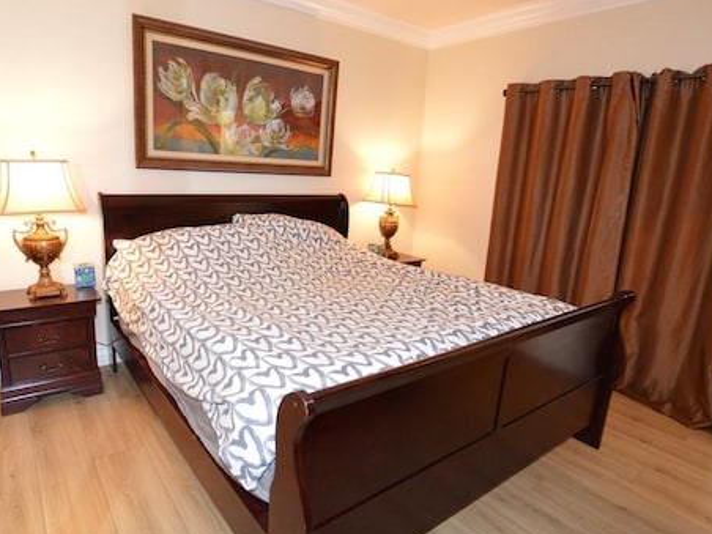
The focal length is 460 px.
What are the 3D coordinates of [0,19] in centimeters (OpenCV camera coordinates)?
(-180, -125, 220)

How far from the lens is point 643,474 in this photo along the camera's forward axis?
222cm

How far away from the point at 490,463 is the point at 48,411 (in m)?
2.18

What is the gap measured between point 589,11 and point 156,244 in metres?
3.11

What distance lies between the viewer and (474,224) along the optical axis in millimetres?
3901

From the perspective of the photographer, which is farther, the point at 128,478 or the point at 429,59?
the point at 429,59

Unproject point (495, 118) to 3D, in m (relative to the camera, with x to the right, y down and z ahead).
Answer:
(1.08, -1.16, 3.69)

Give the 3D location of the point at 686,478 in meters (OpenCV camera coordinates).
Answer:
(1.53, 0.98, 2.23)

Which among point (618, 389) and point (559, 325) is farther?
point (618, 389)

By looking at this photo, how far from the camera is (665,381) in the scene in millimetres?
2835

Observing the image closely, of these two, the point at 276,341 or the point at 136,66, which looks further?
the point at 136,66

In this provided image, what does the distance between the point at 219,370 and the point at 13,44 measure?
7.04 feet

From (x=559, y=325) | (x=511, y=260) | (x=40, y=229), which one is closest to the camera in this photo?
(x=559, y=325)

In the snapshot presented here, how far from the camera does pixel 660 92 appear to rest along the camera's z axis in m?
2.78

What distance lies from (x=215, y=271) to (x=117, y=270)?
1.97 ft

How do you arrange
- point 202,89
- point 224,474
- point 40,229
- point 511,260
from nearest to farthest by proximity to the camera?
1. point 224,474
2. point 40,229
3. point 202,89
4. point 511,260

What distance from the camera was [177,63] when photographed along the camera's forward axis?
2743 mm

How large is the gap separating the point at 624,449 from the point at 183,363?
2.21m

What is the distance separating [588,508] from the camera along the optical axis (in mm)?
1960

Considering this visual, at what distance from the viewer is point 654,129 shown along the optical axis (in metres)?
2.81

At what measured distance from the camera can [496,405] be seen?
5.64ft

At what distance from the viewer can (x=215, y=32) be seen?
2.85m

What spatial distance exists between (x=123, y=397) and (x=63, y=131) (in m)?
1.53
